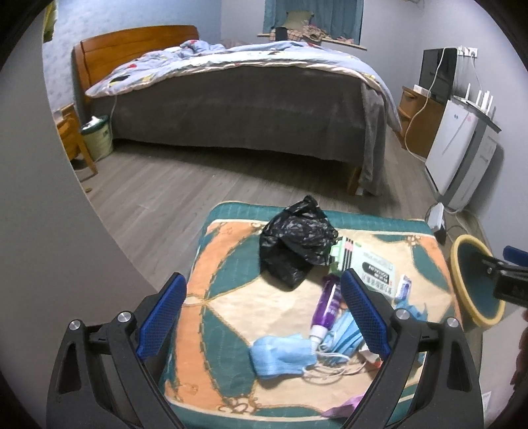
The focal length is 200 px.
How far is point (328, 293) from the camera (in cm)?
27.0
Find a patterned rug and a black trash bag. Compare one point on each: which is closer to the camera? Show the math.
Patterned rug: pixel (233, 306), depth ≈ 27.7 cm
Black trash bag: pixel (297, 240), depth ≈ 31.7 cm
Compare the depths: 27.7 < 31.7
Closer: patterned rug
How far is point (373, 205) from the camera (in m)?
0.794
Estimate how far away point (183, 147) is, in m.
1.081
